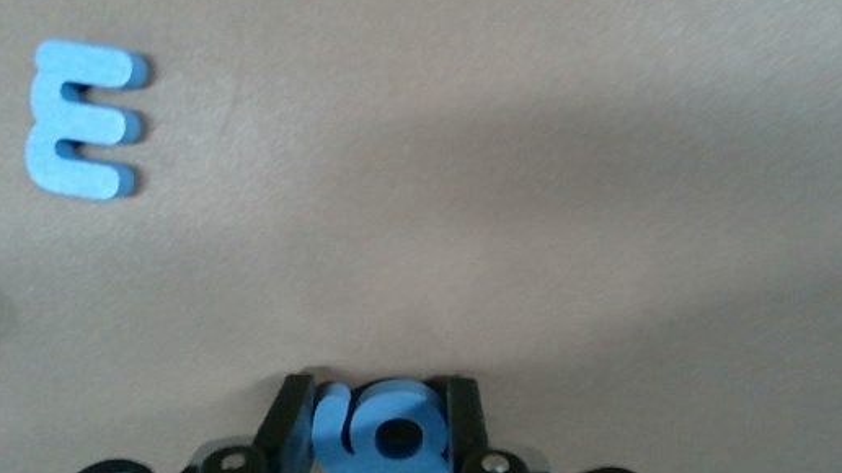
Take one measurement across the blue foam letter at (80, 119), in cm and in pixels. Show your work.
True size ~ 2.5 cm
Opposite edges: (33, 114), (140, 127)
Apparent size = sqrt((140 - 33)**2 + (127 - 114)**2) = 108 px
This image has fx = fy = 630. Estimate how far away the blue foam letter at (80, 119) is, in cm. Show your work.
Distance = focal length * true size / apparent size = 630 * 2.5 / 108 = 14.6 cm
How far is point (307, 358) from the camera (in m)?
0.162
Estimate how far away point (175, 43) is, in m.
0.157
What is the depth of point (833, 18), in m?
0.152
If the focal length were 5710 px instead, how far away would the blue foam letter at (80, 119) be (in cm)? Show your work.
Distance = focal length * true size / apparent size = 5710 * 2.5 / 108 = 132.2 cm
